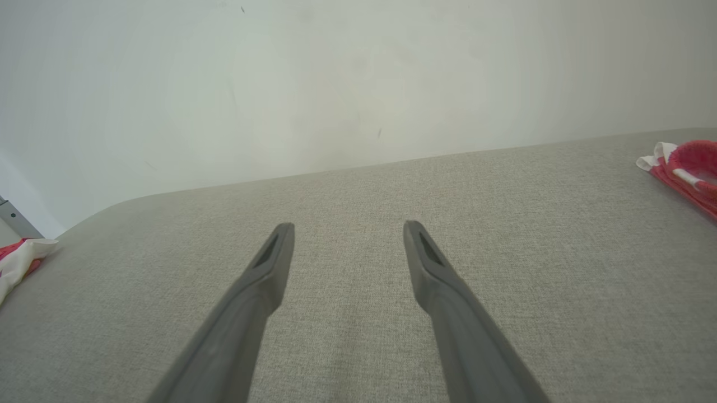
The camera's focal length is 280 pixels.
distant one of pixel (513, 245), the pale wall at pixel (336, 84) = the pale wall at pixel (336, 84)
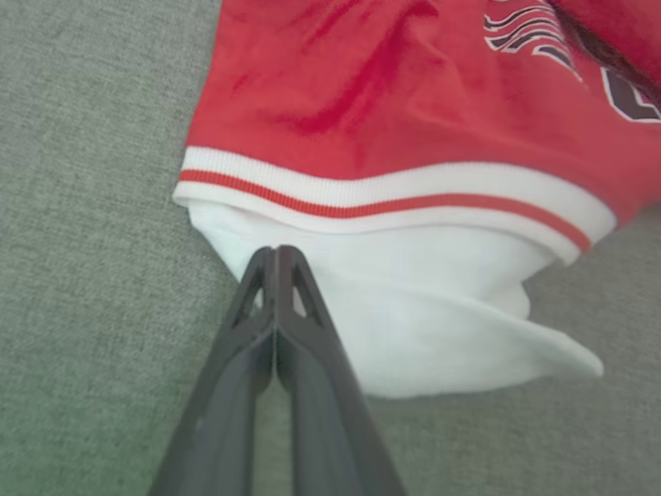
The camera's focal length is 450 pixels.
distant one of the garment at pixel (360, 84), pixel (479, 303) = the garment at pixel (360, 84)
